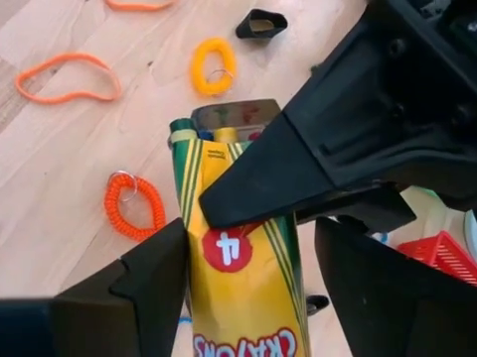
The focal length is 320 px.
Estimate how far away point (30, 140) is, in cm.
23.3
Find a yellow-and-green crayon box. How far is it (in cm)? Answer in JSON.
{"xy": [249, 318], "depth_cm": 9.3}
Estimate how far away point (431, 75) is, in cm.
8.3
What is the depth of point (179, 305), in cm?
8.8
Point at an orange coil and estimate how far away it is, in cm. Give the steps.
Location: (121, 181)
Edges: (121, 233), (147, 182)
Span in pixels = sqrt((147 - 121)^2 + (233 - 182)^2) = 57 px
Actual span ≈ 4.4 cm
Depth = focal length * actual span / span in pixels = 320 * 4.4 / 57 = 24.7 cm
